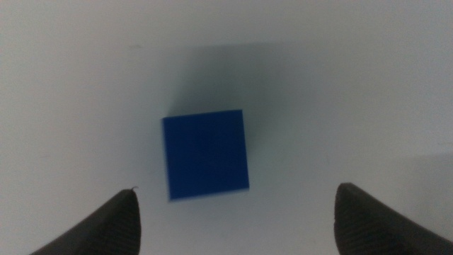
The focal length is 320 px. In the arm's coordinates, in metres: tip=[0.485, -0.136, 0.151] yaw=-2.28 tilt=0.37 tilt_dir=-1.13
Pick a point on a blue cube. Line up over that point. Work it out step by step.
Blue cube: at (203, 137)
Going straight down, the gripper lands at: (214, 168)
Error right in the picture: about -0.006 m
Error up in the picture: about 0.020 m
Picture right, in the arm's axes = (cos(yaw), sin(yaw)) = (cos(-2.28), sin(-2.28)) = (-0.651, -0.759)
Picture up, in the arm's axes = (-sin(yaw), cos(yaw)) = (0.759, -0.651)
Move = error right * picture right + error up * picture up = -0.006 * (-0.651, -0.759) + 0.020 * (0.759, -0.651) = (0.019, -0.008) m
New position = tip + move = (0.485, -0.136) + (0.019, -0.008) = (0.504, -0.144) m
Distance to move = sqrt(0.019^2 + (-0.008)^2) = 0.021 m
Lined up before moving (within 0.02 m)? 0.021 >= 0.02, so no
